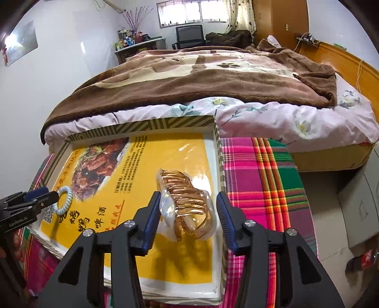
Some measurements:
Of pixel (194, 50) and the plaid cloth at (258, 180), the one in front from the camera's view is the plaid cloth at (258, 180).
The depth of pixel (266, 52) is 103.4 centimetres.
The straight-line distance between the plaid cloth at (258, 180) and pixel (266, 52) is 159.4 centimetres.
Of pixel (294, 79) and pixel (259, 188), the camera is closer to pixel (259, 188).
